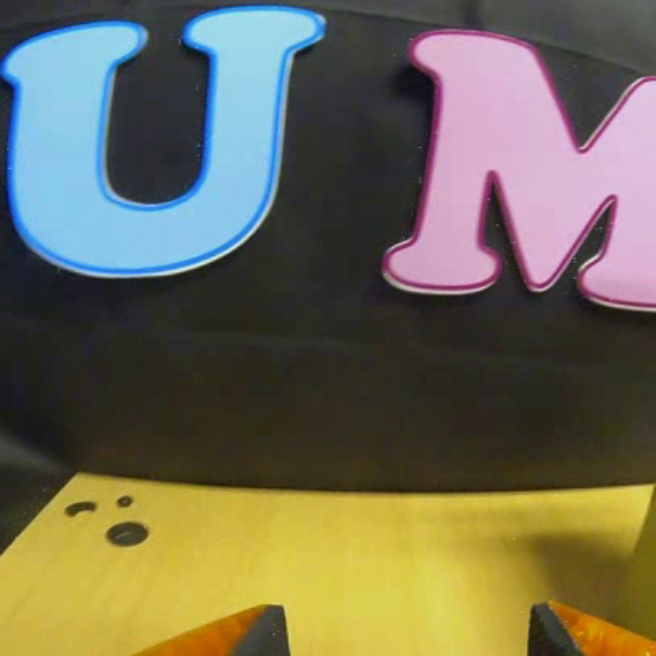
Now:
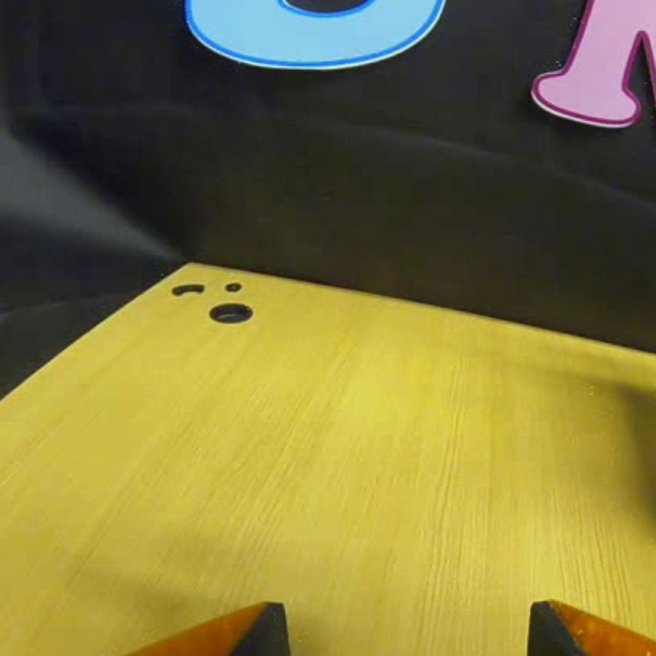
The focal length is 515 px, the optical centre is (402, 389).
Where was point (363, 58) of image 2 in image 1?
[201, 258]
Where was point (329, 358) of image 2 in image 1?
[232, 574]
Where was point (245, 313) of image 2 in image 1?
[142, 532]
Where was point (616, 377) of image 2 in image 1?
[526, 530]
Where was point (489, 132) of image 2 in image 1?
[346, 320]
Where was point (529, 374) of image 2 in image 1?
[437, 552]
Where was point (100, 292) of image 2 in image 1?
[0, 507]
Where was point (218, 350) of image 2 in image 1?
[127, 571]
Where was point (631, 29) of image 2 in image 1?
[479, 171]
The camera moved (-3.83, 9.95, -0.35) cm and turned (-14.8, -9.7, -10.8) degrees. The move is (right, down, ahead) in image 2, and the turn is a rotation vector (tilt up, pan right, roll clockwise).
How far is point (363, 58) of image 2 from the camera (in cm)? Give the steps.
Same point in image 1: (201, 258)
Lens distortion: too large to triangulate
Depth by eye: about 43.9 cm
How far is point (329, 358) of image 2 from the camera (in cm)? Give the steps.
Same point in image 1: (232, 574)
Lens distortion: too large to triangulate
Depth by eye: about 57.9 cm
